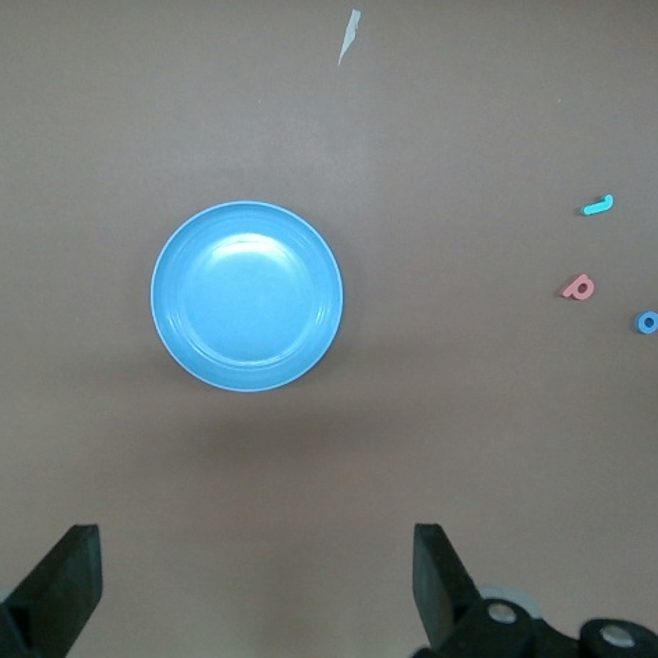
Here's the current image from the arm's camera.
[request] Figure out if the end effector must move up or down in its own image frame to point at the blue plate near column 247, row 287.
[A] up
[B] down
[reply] [A]
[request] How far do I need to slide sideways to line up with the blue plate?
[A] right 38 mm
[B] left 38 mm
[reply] [B]
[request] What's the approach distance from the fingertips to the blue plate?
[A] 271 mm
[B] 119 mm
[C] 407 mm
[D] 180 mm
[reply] [C]
